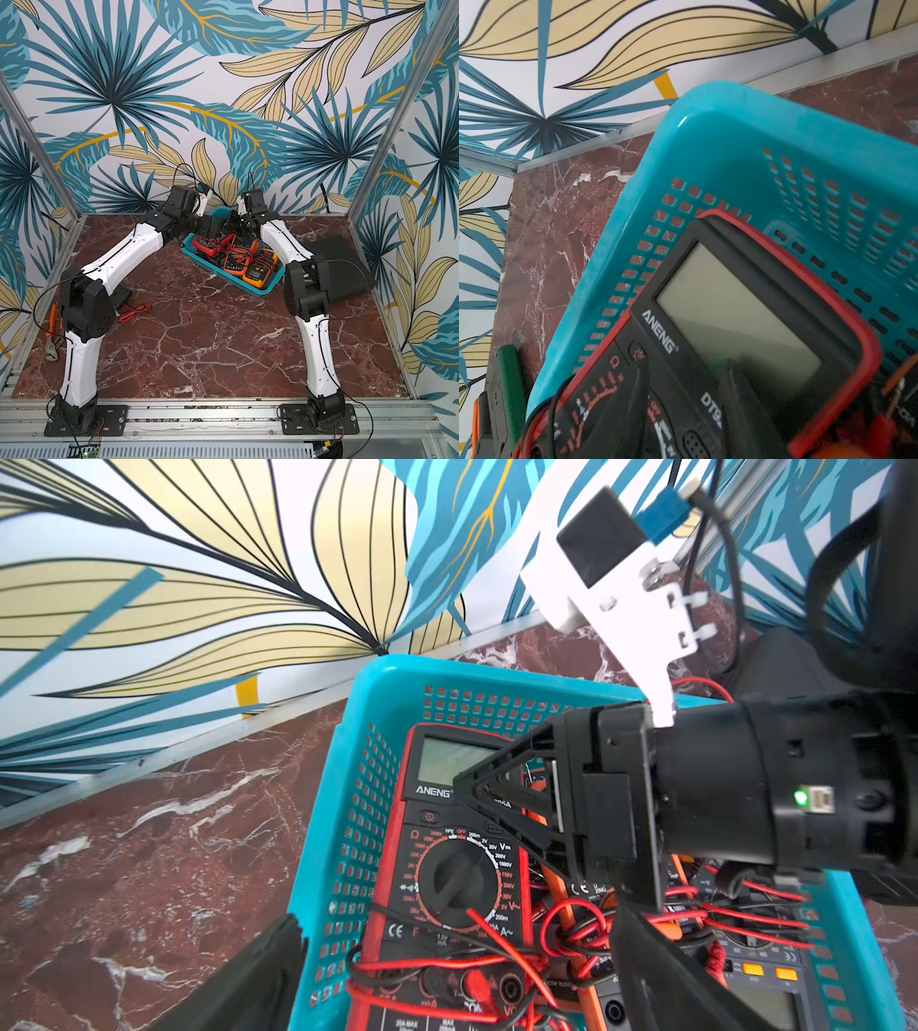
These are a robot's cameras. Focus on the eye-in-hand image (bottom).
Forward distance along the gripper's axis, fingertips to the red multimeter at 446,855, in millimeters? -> About 73 mm
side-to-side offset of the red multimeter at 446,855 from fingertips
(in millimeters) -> Left: 7 mm
